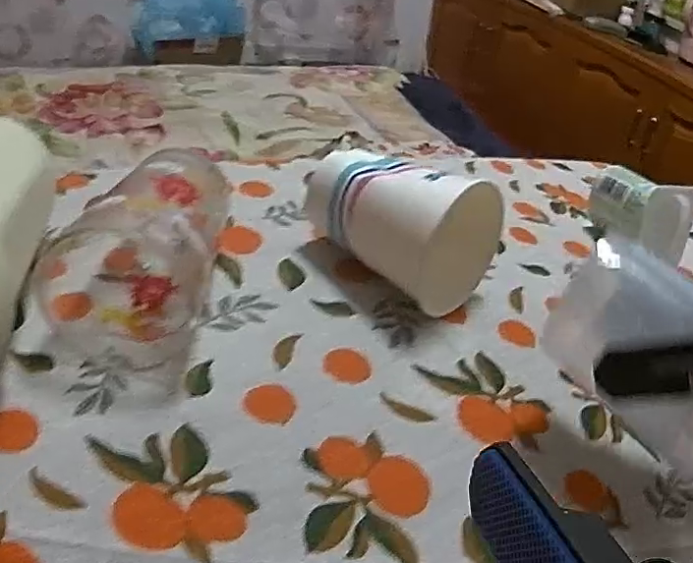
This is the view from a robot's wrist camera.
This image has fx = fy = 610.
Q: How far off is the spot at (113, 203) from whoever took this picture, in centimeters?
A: 21.9
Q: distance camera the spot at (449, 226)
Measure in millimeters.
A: 269
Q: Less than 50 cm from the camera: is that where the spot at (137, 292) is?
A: yes
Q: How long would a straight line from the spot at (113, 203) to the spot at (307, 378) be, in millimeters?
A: 106
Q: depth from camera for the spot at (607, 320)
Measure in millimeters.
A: 194
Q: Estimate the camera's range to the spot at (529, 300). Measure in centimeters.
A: 32.9
